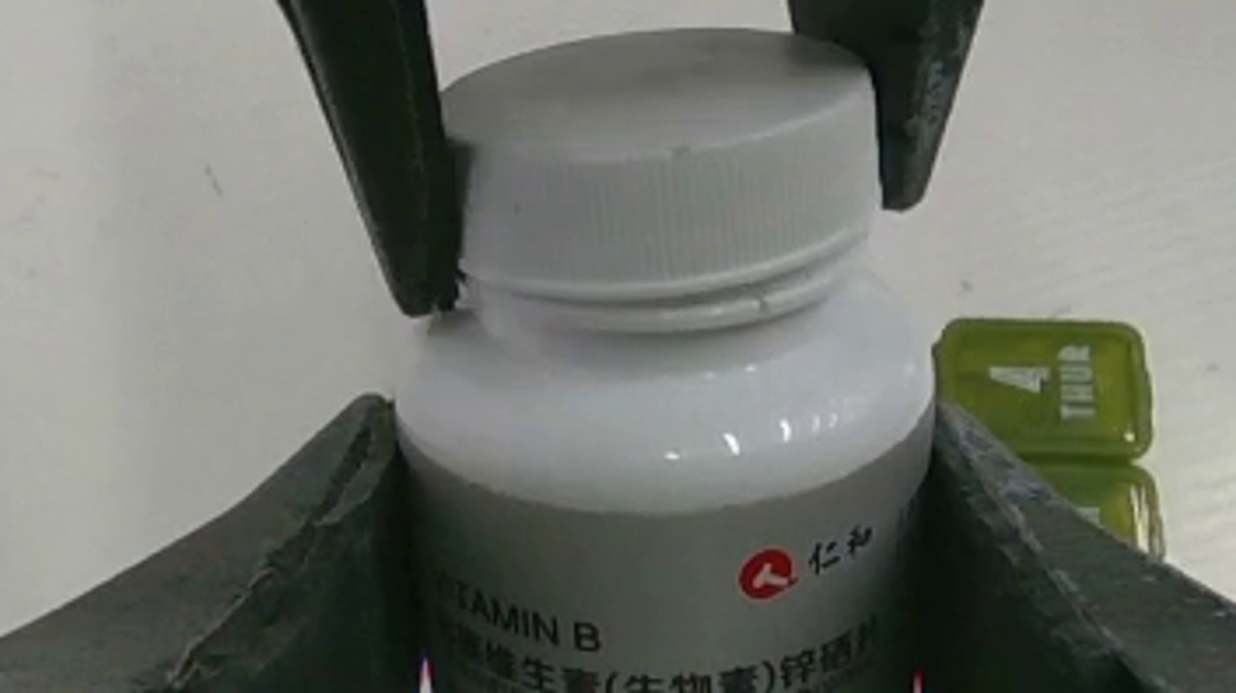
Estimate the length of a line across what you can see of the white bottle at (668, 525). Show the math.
True span ≈ 4.3 cm
Edge pixels: (414, 525), (905, 525)
Span in pixels = 905 - 414 = 491 px
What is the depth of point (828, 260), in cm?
11.3
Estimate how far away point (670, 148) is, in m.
0.10
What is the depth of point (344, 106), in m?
0.10
